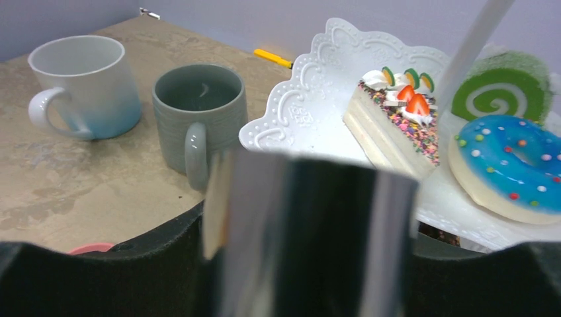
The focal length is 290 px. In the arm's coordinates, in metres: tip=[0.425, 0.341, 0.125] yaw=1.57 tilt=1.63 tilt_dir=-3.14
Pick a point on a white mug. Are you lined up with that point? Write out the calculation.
White mug: at (79, 64)
Spot straight below the gripper: (267, 281)
Offset right in the image ≈ -0.233 m
Offset up in the image ≈ 0.221 m
Image right, in the arm's axes = (cos(yaw), sin(yaw)) = (cos(1.57), sin(1.57)) = (0.001, 1.000)
Image up, in the arm's axes = (-sin(yaw), cos(yaw)) = (-1.000, 0.001)
Move = offset right * image right + offset up * image up = -0.233 * (0.001, 1.000) + 0.221 * (-1.000, 0.001) = (-0.221, -0.233) m
New position = tip + move = (0.425, 0.341) + (-0.221, -0.233) = (0.204, 0.108) m
Distance to move = sqrt((-0.221)^2 + (-0.233)^2) = 0.321 m
Lined up (within 0.02 m)? 0.321 >= 0.02, so no
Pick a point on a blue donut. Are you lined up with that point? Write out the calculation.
Blue donut: at (509, 148)
Spot straight below the gripper: (267, 281)
Offset right in the image ≈ 0.117 m
Offset up in the image ≈ 0.016 m
Image right, in the arm's axes = (cos(yaw), sin(yaw)) = (cos(1.57), sin(1.57)) = (0.001, 1.000)
Image up, in the arm's axes = (-sin(yaw), cos(yaw)) = (-1.000, 0.001)
Move = offset right * image right + offset up * image up = 0.117 * (0.001, 1.000) + 0.016 * (-1.000, 0.001) = (-0.016, 0.117) m
New position = tip + move = (0.425, 0.341) + (-0.016, 0.117) = (0.409, 0.458) m
Distance to move = sqrt((-0.016)^2 + 0.117^2) = 0.118 m
Lined up (within 0.02 m)? 0.118 >= 0.02, so no
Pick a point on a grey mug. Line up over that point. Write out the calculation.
Grey mug: at (199, 90)
Spot straight below the gripper: (267, 281)
Offset right in the image ≈ -0.089 m
Offset up in the image ≈ 0.195 m
Image right, in the arm's axes = (cos(yaw), sin(yaw)) = (cos(1.57), sin(1.57)) = (0.001, 1.000)
Image up, in the arm's axes = (-sin(yaw), cos(yaw)) = (-1.000, 0.001)
Move = offset right * image right + offset up * image up = -0.089 * (0.001, 1.000) + 0.195 * (-1.000, 0.001) = (-0.195, -0.089) m
New position = tip + move = (0.425, 0.341) + (-0.195, -0.089) = (0.230, 0.252) m
Distance to move = sqrt((-0.195)^2 + (-0.089)^2) = 0.214 m
Already lined up (within 0.02 m)? 0.214 >= 0.02, so no
